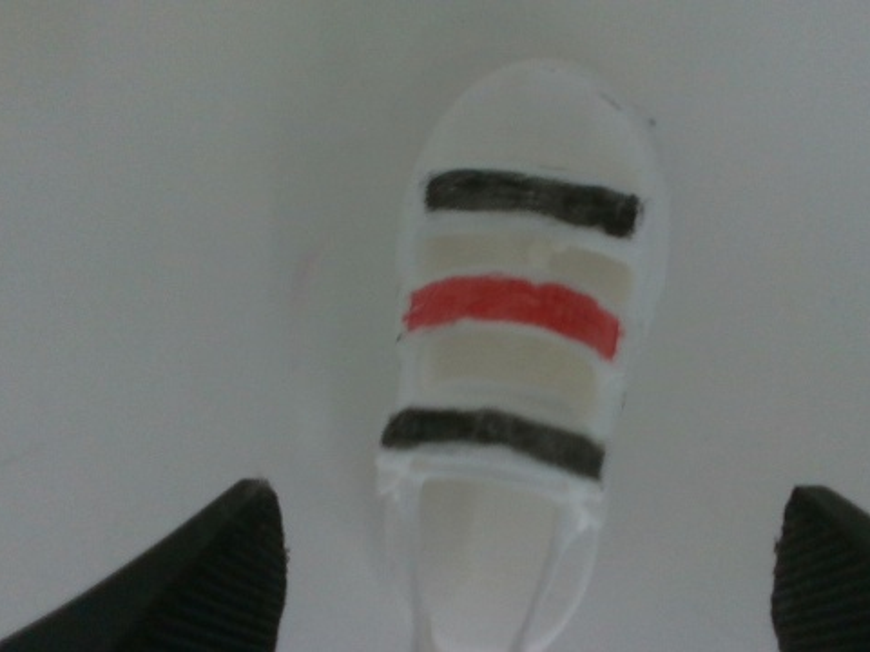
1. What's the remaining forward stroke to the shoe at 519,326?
38 millimetres.
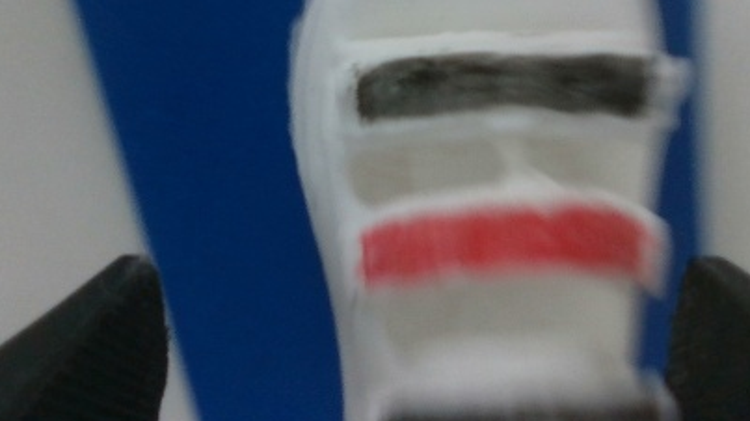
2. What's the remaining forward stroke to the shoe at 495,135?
38 millimetres.
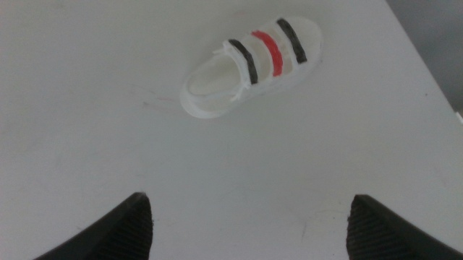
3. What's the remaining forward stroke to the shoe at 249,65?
147 millimetres.
